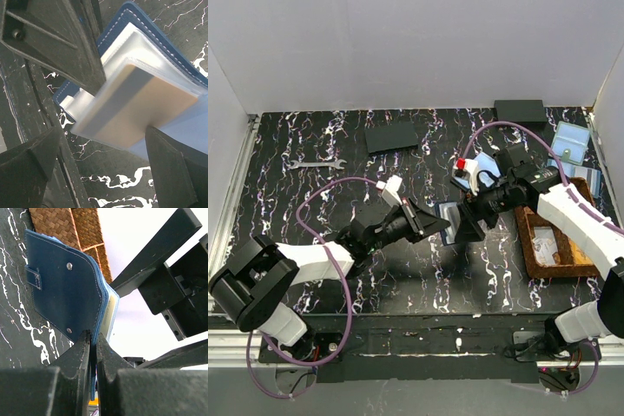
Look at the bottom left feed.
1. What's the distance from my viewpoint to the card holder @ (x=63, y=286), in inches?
6.6 inches
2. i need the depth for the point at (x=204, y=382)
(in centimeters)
3.3 centimeters
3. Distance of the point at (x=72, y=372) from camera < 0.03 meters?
Nope
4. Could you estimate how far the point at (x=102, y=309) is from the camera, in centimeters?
12.8 centimeters
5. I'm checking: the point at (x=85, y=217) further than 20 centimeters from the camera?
Yep
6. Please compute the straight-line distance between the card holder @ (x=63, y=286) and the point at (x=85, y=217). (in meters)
0.387 meters
